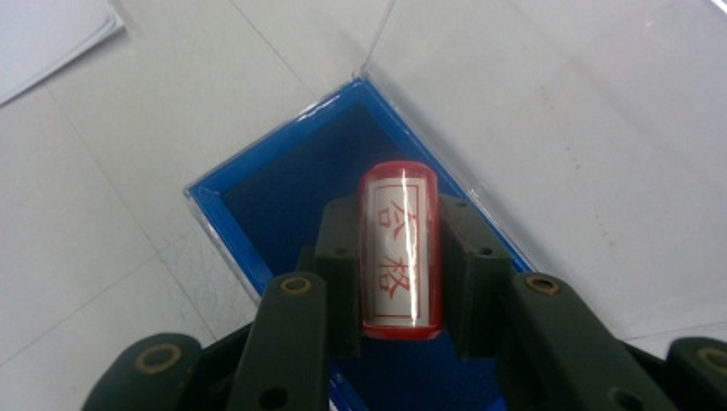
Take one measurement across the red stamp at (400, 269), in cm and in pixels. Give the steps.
Real span ~ 4.2 cm
Edge pixels: (399, 161), (402, 337)
Apparent span = sqrt((402 - 399)**2 + (337 - 161)**2) = 176 px
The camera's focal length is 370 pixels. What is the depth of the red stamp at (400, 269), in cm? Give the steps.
Depth = focal length * real span / apparent span = 370 * 4.2 / 176 = 8.8 cm
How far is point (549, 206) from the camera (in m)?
0.16
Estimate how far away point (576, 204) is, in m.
0.16
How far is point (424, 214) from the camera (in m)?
0.09
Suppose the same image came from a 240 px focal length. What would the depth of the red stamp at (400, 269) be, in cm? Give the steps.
Depth = focal length * real span / apparent span = 240 * 4.2 / 176 = 5.7 cm
